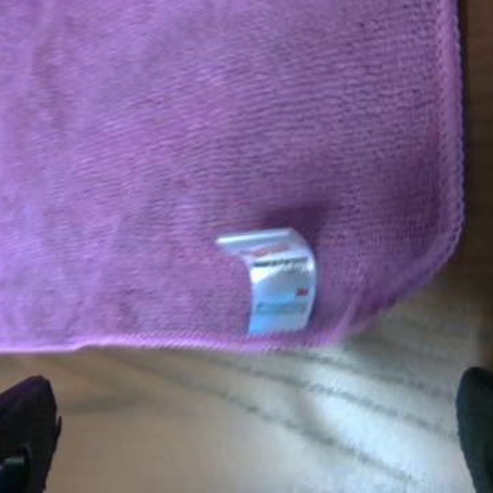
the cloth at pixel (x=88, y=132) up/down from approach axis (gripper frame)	Up by 4.1 cm.
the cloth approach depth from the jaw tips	9.5 cm.
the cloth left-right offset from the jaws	Left by 5.9 cm.
